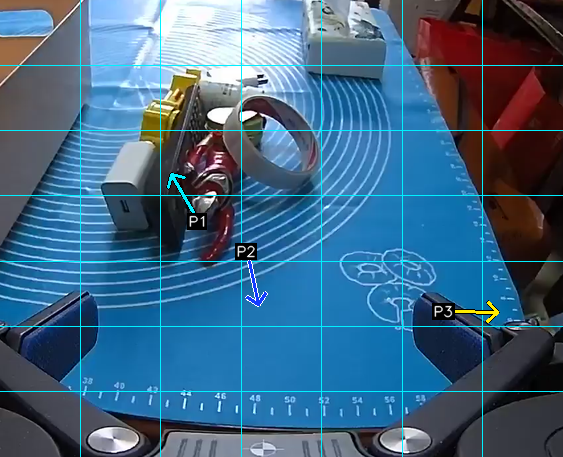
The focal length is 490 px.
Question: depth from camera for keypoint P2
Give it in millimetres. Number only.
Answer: 315

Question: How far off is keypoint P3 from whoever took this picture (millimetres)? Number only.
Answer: 324

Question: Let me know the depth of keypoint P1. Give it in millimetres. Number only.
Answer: 328

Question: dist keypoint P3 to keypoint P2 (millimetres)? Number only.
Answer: 167

